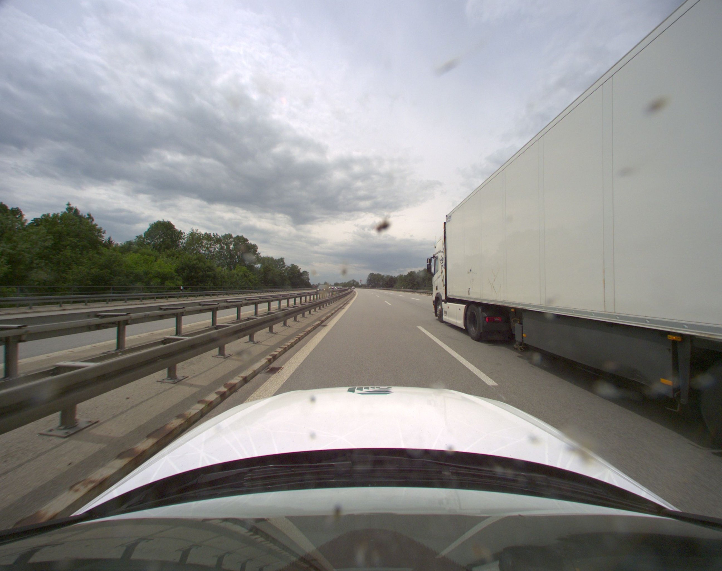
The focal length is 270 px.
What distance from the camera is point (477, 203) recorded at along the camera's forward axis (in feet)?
23.1

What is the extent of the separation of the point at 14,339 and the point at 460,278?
8.78 meters

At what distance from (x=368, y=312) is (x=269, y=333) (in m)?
8.49

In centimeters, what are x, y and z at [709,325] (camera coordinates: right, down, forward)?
(289, 35, 228)

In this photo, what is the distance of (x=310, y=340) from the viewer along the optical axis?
7719 mm

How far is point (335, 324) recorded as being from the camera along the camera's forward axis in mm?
10856

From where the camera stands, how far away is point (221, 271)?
166 feet

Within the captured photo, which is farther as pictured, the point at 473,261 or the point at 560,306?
the point at 473,261

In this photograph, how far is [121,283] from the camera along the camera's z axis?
3153 centimetres

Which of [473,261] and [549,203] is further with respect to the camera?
[473,261]

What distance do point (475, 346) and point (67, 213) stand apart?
61.1 metres

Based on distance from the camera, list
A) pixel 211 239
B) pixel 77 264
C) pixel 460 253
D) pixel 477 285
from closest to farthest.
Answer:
pixel 477 285
pixel 460 253
pixel 77 264
pixel 211 239

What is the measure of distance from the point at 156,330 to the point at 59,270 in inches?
1709

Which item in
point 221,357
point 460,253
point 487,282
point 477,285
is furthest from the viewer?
point 460,253

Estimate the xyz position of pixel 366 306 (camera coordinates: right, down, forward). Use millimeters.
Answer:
(51, 1664, 20220)

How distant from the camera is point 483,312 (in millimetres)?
6984

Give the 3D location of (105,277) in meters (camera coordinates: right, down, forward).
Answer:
(-30.61, -0.75, 31.76)

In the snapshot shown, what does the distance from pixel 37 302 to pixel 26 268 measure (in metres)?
26.3

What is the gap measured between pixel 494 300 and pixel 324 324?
6.78 metres

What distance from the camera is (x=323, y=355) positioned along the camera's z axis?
607 centimetres

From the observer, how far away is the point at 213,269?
148 ft

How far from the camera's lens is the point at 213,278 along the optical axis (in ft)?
149

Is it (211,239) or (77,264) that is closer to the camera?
(77,264)
